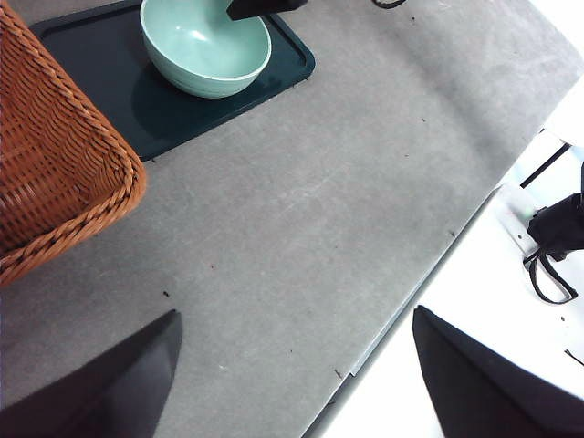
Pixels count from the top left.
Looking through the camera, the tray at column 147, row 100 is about 39.6 cm away.
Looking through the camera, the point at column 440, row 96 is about 58.0 cm away.
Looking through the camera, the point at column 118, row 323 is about 30.9 cm away.
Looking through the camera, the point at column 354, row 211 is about 43.7 cm away.
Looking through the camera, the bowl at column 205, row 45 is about 44.6 cm away.
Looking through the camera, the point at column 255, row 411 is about 32.0 cm away.
